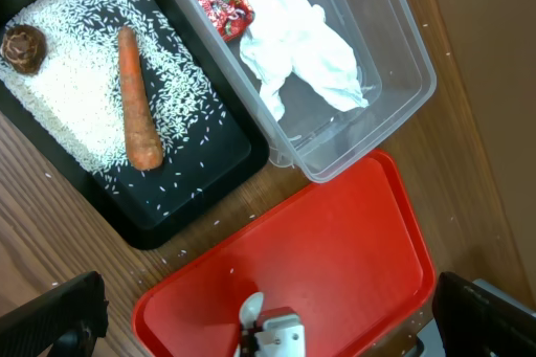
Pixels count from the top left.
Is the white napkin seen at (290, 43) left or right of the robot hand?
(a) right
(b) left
(a)

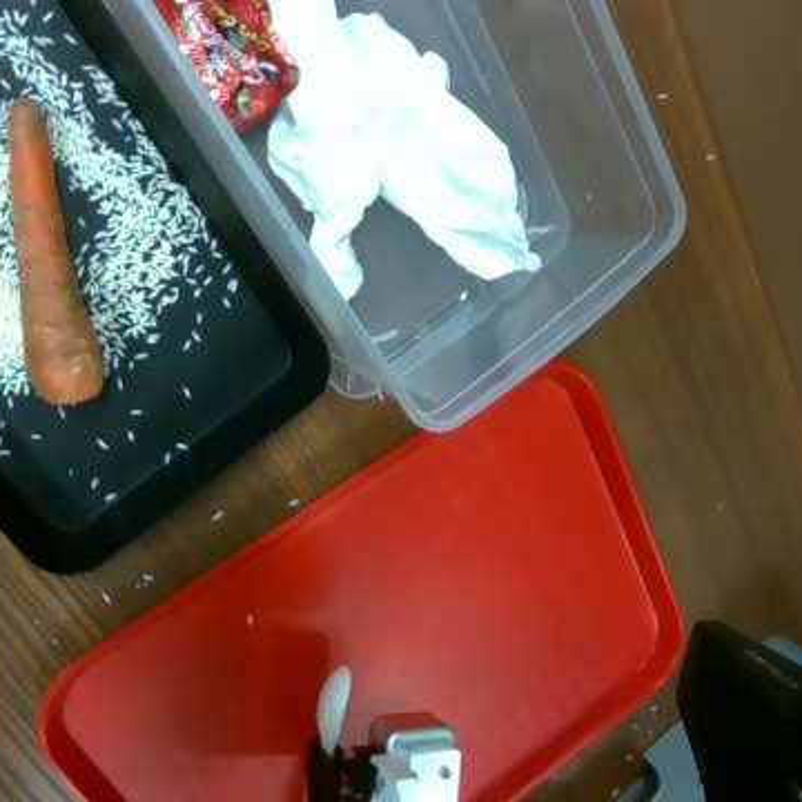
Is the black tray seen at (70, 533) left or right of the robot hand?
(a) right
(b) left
(b)

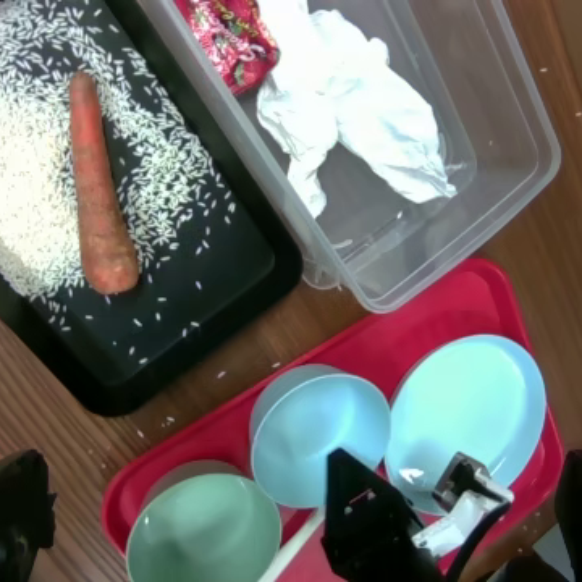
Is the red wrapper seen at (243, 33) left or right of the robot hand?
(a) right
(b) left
(b)

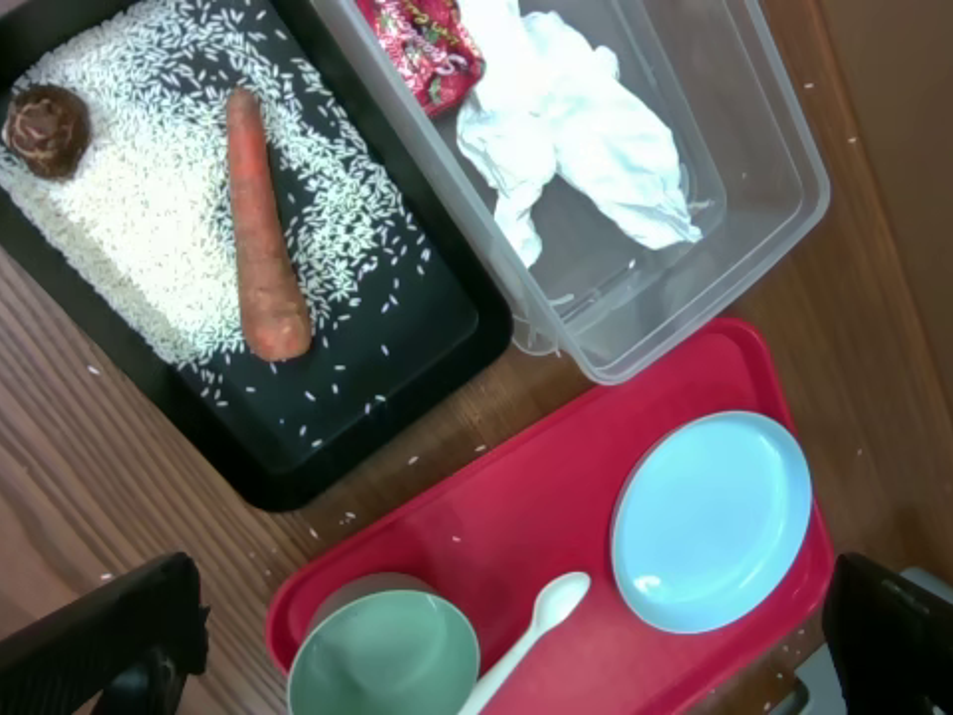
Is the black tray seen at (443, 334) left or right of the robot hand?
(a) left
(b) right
(a)

